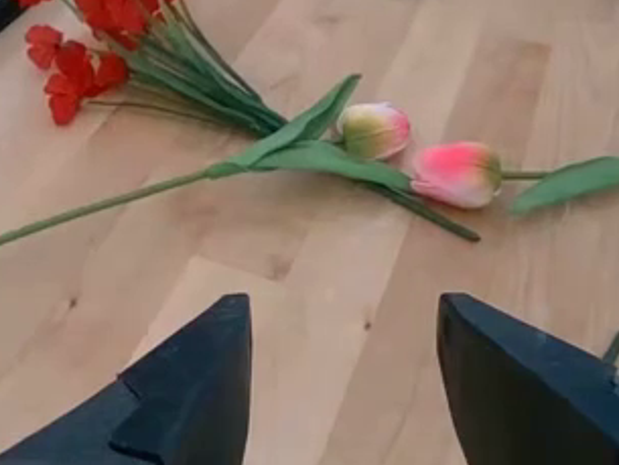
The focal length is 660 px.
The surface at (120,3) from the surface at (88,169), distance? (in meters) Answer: around 0.113 meters
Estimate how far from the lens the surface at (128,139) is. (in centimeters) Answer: around 37.8 centimeters
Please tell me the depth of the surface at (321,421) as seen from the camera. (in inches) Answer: around 11.0 inches
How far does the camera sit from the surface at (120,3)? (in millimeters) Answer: around 398 millimeters
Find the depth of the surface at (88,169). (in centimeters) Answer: around 36.1 centimeters
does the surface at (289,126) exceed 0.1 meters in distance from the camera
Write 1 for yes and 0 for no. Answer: 1
